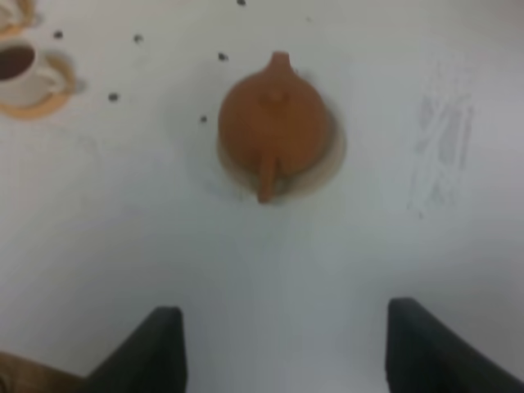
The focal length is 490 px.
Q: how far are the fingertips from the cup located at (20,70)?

15 in

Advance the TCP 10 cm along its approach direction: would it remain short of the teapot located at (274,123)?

yes

